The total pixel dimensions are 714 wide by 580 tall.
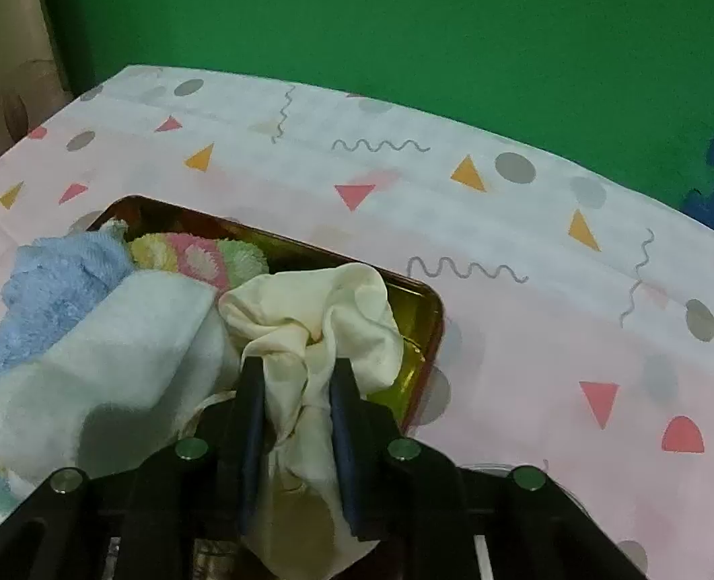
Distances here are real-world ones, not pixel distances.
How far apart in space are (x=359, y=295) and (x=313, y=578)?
8.8cm

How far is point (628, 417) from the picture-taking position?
0.172 meters

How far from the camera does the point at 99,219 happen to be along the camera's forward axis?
0.184 metres

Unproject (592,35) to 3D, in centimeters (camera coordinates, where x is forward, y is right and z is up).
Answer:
(21.2, 17.2, 16.7)

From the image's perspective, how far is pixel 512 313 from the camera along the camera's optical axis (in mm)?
209

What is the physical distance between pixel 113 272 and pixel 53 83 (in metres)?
0.517

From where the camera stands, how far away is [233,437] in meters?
0.080

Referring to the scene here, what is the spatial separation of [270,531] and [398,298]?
0.332 ft

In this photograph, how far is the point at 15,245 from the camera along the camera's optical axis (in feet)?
0.760

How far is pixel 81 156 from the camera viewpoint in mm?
295

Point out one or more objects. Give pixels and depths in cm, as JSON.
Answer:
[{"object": "crumpled cream cloth", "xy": [320, 312], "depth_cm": 12.6}, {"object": "blue towel", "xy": [45, 319], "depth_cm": 10.9}, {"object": "pastel towel", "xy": [193, 258], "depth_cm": 15.7}, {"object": "white cloth", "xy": [113, 367], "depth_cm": 9.0}]

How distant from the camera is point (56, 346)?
3.56 inches

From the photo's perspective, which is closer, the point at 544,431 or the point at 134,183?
the point at 544,431

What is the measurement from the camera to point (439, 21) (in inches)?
10.15

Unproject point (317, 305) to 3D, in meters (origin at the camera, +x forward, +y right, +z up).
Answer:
(0.127, -0.012, -0.005)

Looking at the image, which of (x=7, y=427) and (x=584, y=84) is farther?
(x=584, y=84)

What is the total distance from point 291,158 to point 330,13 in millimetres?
138

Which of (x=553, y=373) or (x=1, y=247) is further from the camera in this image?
(x=1, y=247)
